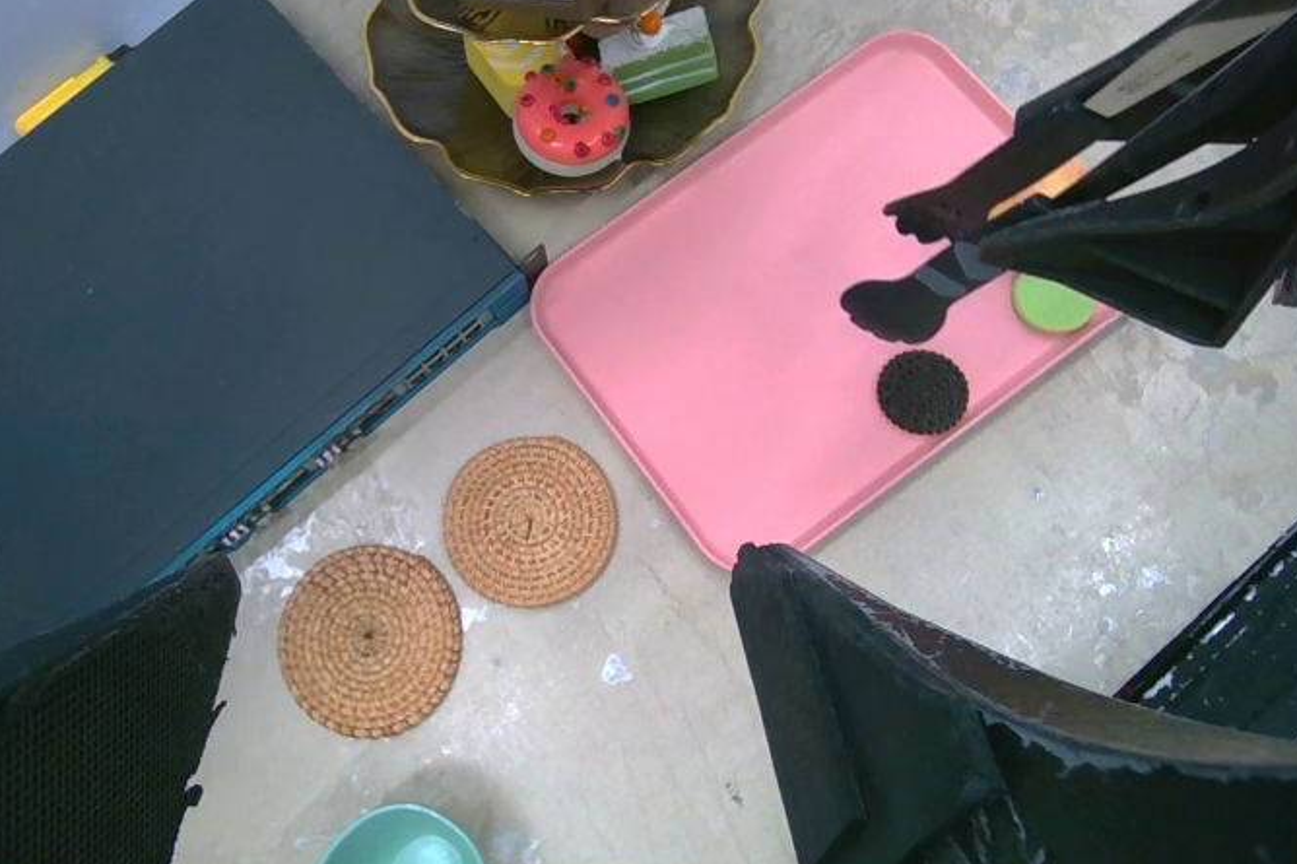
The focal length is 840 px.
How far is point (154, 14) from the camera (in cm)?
59.3
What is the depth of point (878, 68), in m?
0.515
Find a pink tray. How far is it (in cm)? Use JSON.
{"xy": [698, 332], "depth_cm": 49.3}
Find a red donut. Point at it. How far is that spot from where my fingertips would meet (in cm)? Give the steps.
Where the fingertips would meet: at (498, 565), depth ≈ 14.8 cm
Red donut: at (573, 99), depth ≈ 47.9 cm
Ahead = object depth - fingertip depth = 47.9 - 14.8 = 33.1 cm
Right of the fingertips ≈ 2.6 cm
Down from the fingertips ≈ -21.1 cm
Total distance = √(ahead² + right² + down²) = √(33.1² + 2.6² + (-21.1)²) = 39.3 cm
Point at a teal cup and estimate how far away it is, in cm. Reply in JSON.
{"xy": [400, 843], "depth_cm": 43.8}
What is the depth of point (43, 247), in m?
0.505
